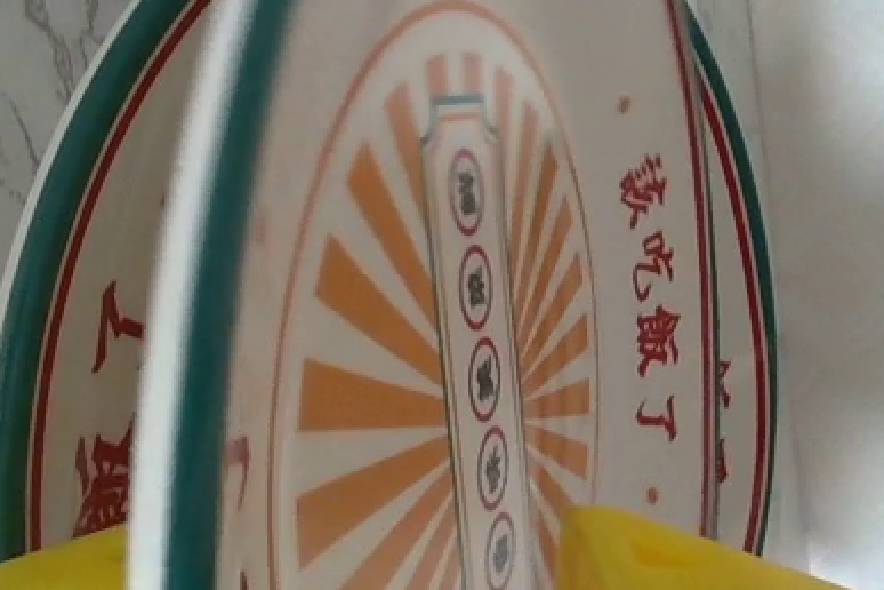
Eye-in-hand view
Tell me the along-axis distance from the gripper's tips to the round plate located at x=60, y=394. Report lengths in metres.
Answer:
0.008 metres
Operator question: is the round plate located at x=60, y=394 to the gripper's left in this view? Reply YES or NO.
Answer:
YES
